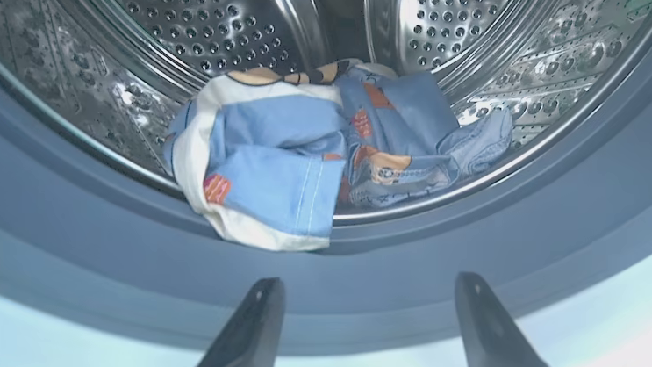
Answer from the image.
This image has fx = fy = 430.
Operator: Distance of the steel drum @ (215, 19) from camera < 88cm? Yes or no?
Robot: yes
